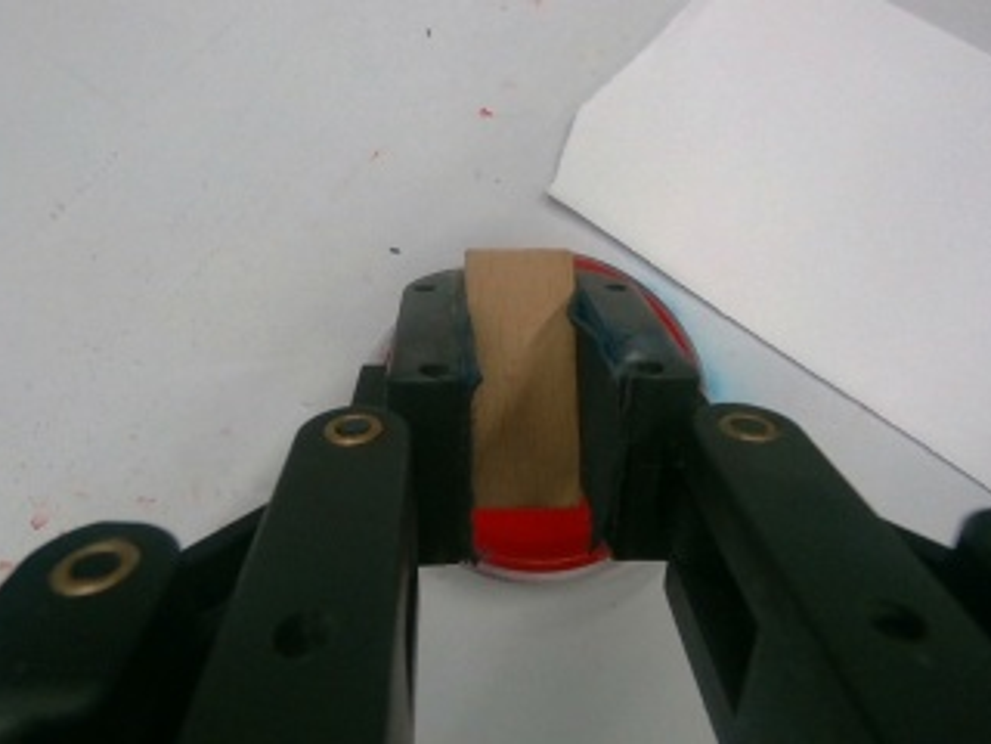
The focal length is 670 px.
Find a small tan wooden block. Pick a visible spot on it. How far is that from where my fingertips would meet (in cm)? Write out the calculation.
Where the fingertips would meet: at (510, 343), depth: about 10.8 cm
Small tan wooden block: at (518, 280), depth: about 10.0 cm
Forward = object depth - fingertip depth = 10.0 - 10.8 = -0.8 cm
Right of the fingertips: about 0.1 cm
Down from the fingertips: about -0.9 cm
Total distance = sqrt(forward^2 + right^2 + down^2) = sqrt((-0.8)^2 + 0.1^2 + (-0.9)^2) = 1.2 cm
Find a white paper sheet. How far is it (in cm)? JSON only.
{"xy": [877, 193], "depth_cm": 18.1}
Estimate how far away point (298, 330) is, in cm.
17.9
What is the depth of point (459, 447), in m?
0.082
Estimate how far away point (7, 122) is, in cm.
20.0
